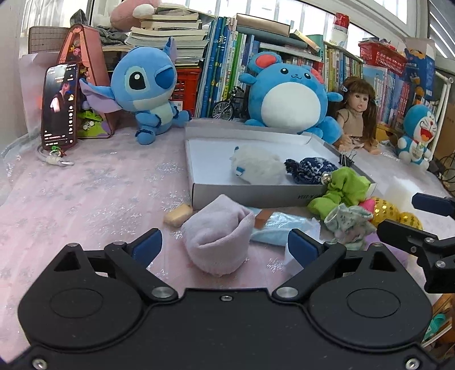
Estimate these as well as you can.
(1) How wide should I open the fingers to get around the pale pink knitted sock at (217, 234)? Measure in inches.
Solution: Around 2.5 in
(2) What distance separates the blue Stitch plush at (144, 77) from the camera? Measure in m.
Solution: Around 0.309 m
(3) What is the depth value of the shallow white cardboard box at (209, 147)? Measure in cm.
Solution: Around 38.7 cm
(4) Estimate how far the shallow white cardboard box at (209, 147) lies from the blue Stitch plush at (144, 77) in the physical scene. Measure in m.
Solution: Around 0.172 m
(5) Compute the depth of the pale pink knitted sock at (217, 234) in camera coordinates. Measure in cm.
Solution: Around 16.1 cm
